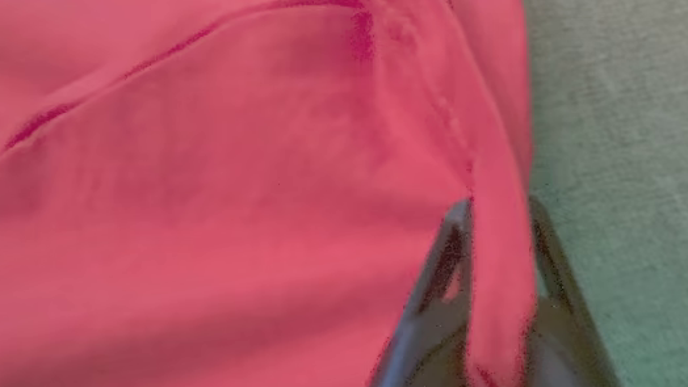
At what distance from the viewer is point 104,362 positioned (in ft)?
0.429

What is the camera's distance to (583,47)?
14.7cm

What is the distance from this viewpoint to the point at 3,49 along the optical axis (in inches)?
7.16

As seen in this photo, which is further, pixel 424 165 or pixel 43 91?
pixel 43 91

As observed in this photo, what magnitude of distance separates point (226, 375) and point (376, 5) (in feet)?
0.244

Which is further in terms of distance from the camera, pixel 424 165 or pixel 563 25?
pixel 563 25

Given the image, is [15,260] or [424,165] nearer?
[424,165]

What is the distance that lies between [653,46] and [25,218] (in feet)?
0.476

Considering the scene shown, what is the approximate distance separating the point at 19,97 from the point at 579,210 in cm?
13.7

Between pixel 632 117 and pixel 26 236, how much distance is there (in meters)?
0.133

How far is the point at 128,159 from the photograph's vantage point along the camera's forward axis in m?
0.143

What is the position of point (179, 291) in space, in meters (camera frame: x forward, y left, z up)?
(0.131, 0.030, -0.018)

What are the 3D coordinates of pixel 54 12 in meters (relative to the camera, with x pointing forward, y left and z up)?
(0.182, 0.072, 0.047)

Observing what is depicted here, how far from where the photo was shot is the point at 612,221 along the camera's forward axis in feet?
0.427

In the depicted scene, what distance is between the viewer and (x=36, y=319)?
0.137 meters

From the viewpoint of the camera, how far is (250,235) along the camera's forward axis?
0.134 m

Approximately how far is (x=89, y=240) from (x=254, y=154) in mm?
41

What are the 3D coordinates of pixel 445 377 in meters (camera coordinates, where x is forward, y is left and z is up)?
(0.071, -0.011, -0.020)

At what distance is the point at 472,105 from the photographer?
105 millimetres

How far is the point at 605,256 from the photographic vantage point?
0.128m
